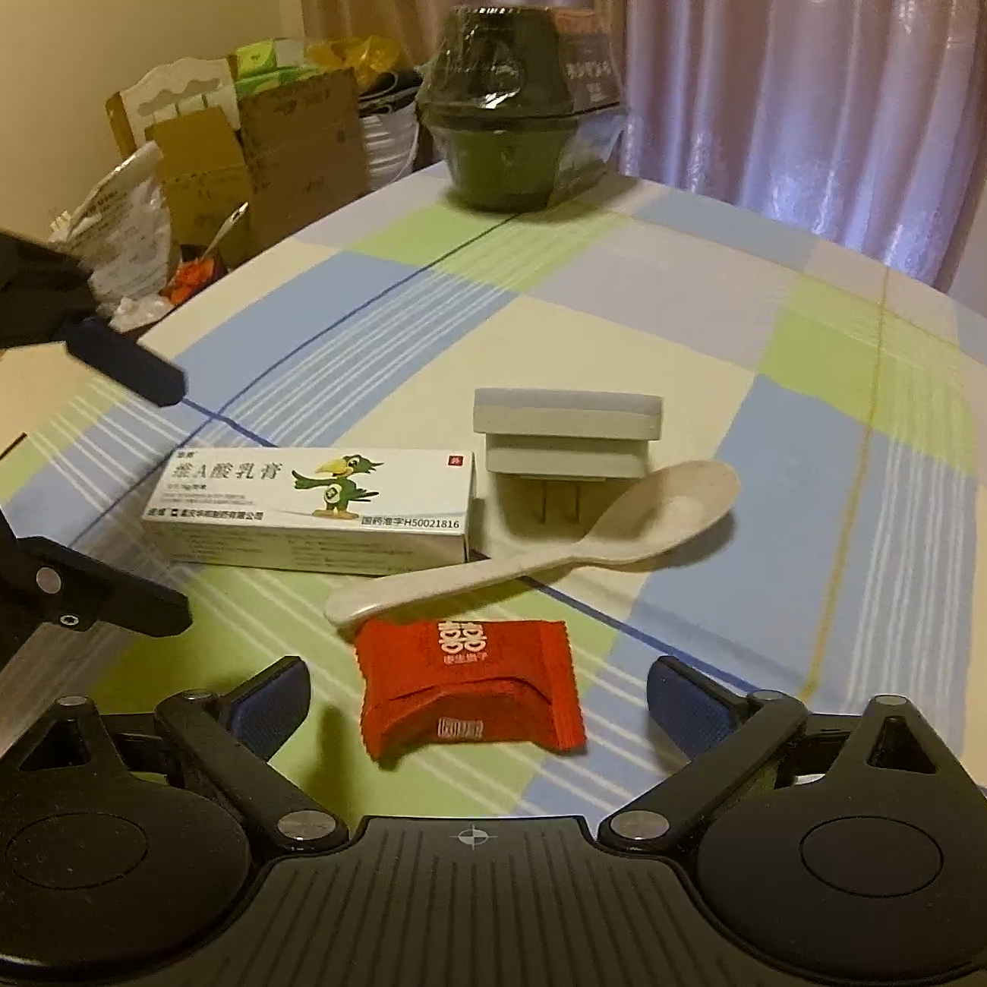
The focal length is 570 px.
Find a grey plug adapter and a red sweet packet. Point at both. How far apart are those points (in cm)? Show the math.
Grey plug adapter: at (566, 440), depth ≈ 17.9 cm
Red sweet packet: at (465, 687), depth ≈ 15.5 cm
Difference across the image ≈ 7.9 cm
Depth difference = 17.9 − 15.5 = 2.4 cm
Distance = √(difference across the image² + depth difference²) = √(7.9² + 2.4²) = 8.3 cm
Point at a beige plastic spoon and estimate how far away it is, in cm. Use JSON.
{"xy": [550, 550], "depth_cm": 20.2}
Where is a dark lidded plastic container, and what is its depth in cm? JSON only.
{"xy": [512, 122], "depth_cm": 32.5}
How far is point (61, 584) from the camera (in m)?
0.11
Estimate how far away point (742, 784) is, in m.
0.07
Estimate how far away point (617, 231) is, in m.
0.39
